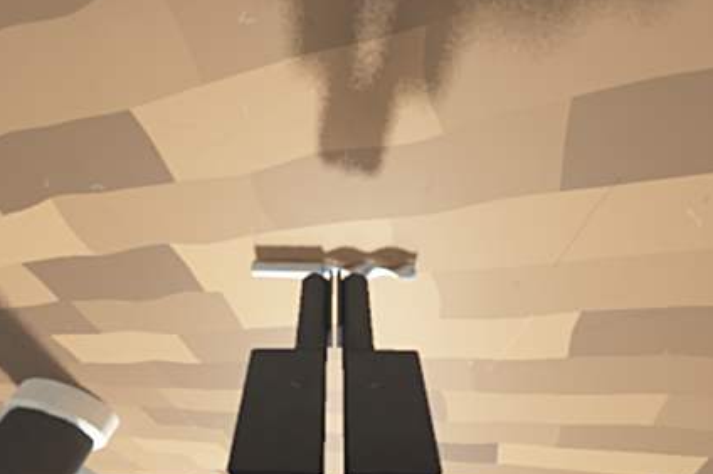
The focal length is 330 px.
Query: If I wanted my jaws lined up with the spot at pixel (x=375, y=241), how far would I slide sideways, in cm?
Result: right: 1.7
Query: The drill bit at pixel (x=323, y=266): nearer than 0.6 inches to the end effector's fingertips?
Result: No.
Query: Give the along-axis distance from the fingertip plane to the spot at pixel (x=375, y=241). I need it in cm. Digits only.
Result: 2.5
